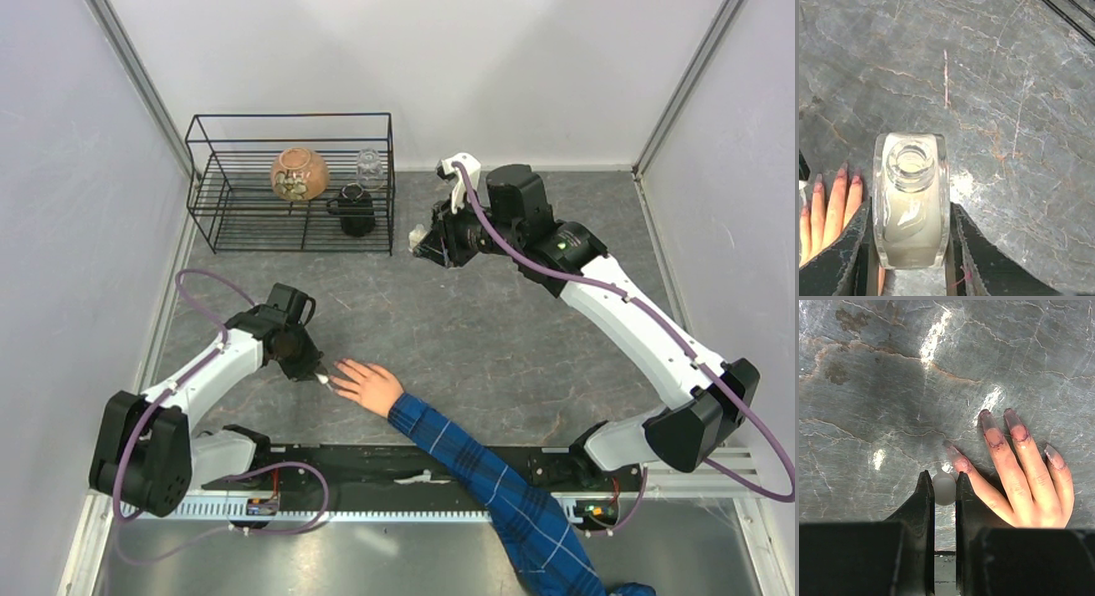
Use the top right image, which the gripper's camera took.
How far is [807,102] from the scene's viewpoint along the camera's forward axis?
0.521 m

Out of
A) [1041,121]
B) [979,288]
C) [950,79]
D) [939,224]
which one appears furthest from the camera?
[950,79]

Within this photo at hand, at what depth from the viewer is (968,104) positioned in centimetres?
47.3

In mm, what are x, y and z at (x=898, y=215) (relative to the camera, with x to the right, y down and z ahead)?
(-13, 19, 122)

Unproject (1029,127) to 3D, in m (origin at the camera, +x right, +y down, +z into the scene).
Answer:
(0.082, -0.021, 0.452)

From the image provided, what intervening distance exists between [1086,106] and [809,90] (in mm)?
311

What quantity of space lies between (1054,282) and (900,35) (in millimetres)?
311

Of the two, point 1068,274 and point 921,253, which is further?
point 1068,274

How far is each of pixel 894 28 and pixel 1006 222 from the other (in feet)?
0.839

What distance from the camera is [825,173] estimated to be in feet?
1.616

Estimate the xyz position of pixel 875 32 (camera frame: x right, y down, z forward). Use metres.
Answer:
(-0.085, -0.136, 0.522)

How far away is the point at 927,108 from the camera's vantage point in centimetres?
48.3

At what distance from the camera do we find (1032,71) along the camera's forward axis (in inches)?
18.33

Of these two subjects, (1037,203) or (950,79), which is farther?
(950,79)

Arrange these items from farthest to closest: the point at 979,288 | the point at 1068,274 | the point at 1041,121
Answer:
the point at 1041,121 → the point at 1068,274 → the point at 979,288

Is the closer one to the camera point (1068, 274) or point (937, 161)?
point (937, 161)

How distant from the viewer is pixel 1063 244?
0.418 meters

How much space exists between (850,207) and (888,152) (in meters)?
0.340

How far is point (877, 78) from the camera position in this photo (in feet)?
1.663

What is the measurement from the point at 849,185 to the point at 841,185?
0.015m

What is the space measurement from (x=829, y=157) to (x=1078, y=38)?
0.294 m

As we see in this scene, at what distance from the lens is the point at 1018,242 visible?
0.427 meters

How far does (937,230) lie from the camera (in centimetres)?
12.3
